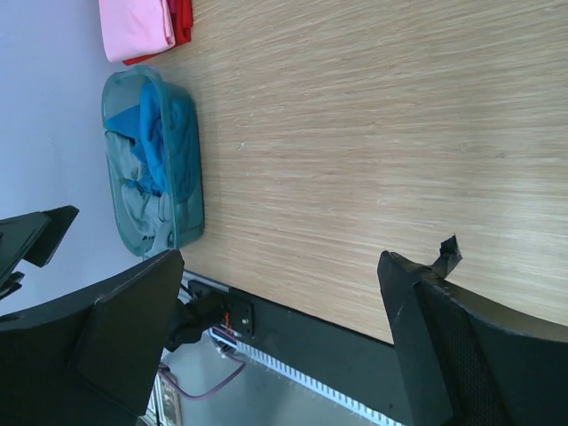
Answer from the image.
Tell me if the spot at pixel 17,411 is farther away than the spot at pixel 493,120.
No.

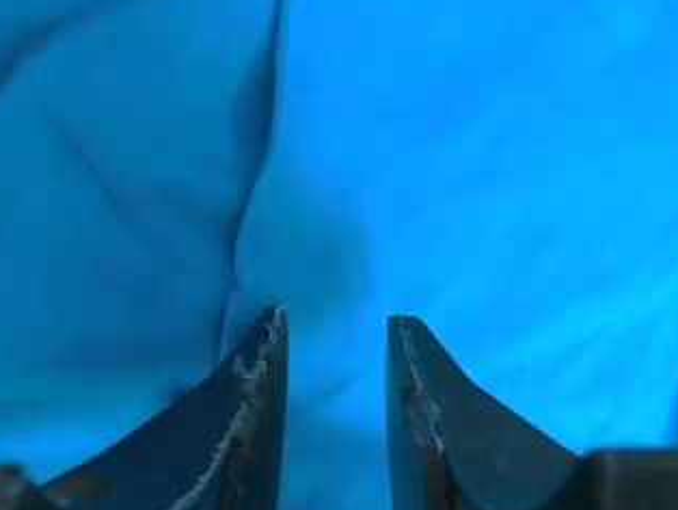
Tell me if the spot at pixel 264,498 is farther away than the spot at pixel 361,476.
No.

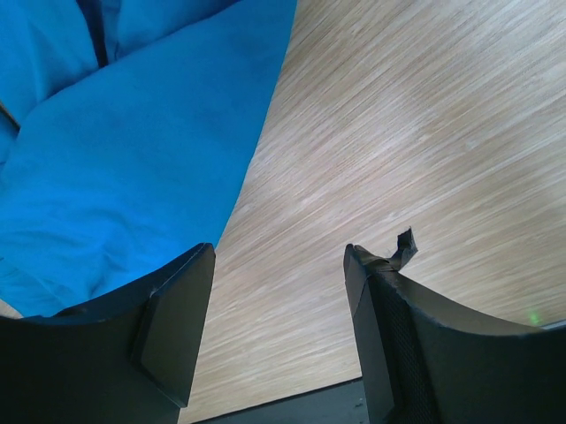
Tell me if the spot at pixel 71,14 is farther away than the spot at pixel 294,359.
No.

